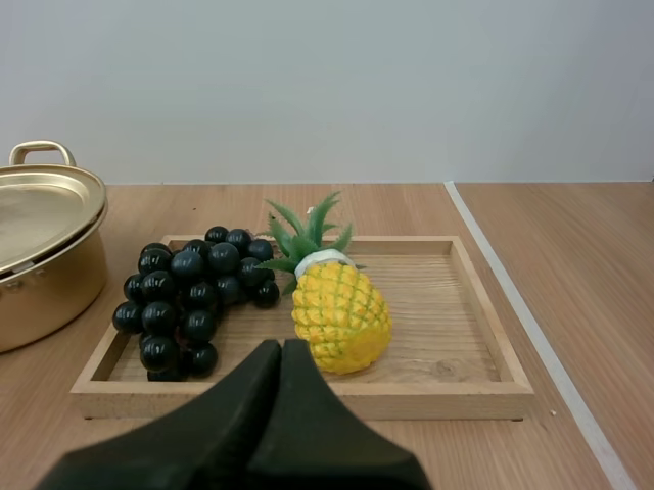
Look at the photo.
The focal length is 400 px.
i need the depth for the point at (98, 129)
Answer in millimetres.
444 millimetres

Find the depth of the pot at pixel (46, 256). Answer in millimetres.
248 millimetres

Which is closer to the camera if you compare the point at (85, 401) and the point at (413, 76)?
the point at (85, 401)

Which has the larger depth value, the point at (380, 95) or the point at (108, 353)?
the point at (380, 95)

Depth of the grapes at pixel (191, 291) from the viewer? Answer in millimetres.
247 millimetres

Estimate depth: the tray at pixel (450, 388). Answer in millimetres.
221 millimetres

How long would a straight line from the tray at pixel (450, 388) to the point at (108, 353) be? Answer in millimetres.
208 millimetres

